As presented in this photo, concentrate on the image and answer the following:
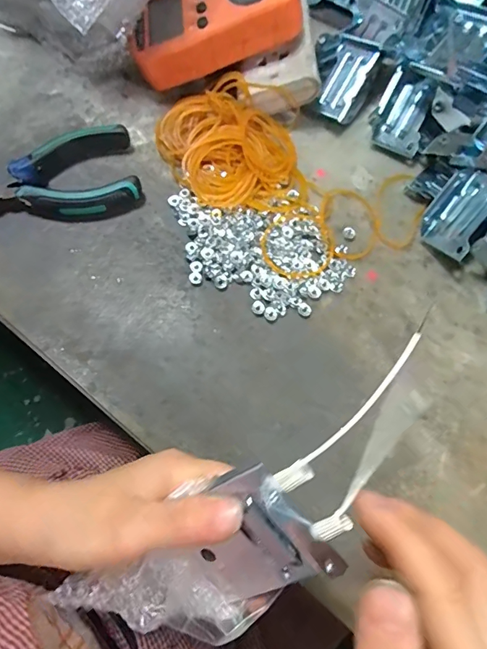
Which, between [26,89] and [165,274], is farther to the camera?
[26,89]

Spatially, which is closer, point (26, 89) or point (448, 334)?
point (448, 334)

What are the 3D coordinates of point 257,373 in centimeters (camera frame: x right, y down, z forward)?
(0.9, 3.7, 30.7)

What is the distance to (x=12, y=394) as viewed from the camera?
3.478ft

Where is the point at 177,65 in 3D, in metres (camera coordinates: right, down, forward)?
(-0.052, -0.195, 0.350)

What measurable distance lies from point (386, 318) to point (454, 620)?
211 millimetres

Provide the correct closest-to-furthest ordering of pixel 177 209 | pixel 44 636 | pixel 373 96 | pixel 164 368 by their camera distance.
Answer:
pixel 44 636
pixel 164 368
pixel 177 209
pixel 373 96

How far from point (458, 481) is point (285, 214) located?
224mm

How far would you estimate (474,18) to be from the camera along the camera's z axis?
34.4cm

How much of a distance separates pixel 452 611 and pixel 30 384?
43.45 inches

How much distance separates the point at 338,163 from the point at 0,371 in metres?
1.011

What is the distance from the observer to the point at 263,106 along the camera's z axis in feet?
1.178

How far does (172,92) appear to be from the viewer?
1.226ft

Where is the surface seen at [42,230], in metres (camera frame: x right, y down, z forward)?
(-0.153, -0.069, 0.330)

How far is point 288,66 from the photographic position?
34.8 centimetres

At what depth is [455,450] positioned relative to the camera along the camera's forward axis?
29.9cm

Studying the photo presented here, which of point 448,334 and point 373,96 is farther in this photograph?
point 373,96

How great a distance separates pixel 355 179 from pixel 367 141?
39 millimetres

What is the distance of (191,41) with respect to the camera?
336 millimetres

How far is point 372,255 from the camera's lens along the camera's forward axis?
0.342m

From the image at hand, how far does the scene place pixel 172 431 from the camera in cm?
28.6

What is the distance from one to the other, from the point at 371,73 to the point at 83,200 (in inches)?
9.83

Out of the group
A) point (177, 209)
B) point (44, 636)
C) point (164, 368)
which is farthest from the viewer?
point (177, 209)
